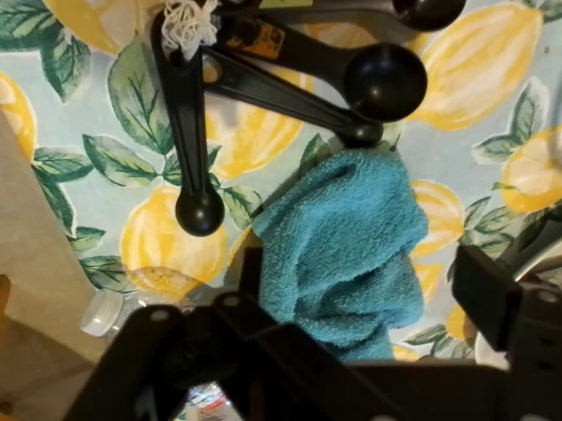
Operator: Camera-to-spot at pixel column 59, row 317 range? Tell me briefly.
Robot: About 124.8 cm.
Operator: how much behind the spot at pixel column 28, row 208 is the spot at pixel column 0, row 336
Tell me briefly.
Robot: It's 19.2 cm farther away.
Operator: depth of the spot at pixel column 396, row 211
Tell me briefly.
Robot: I'd estimate 26.4 cm.
Operator: The spot at pixel column 59, row 317 and the spot at pixel column 28, row 208: distance? Tell me briefly.
Robot: Around 37.7 cm, point to point.
